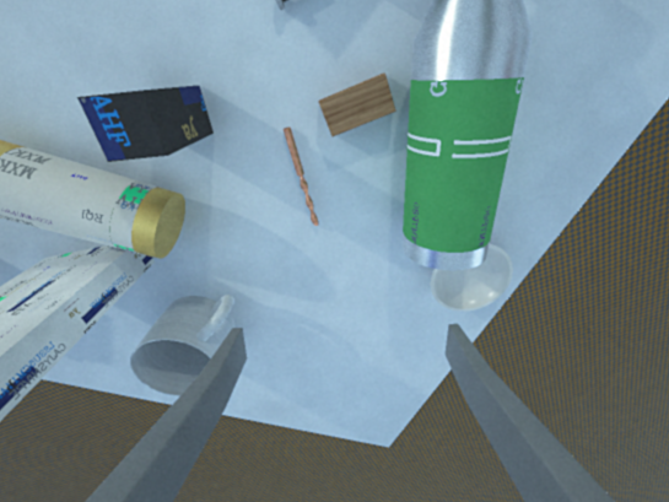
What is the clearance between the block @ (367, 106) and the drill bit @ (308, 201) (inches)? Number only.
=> 1
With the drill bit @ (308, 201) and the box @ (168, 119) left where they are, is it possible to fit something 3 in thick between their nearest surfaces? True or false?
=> false
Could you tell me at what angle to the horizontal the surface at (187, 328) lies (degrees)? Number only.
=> 89
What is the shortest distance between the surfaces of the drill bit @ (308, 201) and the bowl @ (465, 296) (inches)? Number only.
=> 5
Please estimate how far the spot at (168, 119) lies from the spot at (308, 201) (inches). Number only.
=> 5
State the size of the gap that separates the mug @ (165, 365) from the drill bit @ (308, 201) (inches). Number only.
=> 4
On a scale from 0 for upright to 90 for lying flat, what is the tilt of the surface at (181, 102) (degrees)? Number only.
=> 0
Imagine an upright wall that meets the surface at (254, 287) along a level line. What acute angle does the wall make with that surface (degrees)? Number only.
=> 90
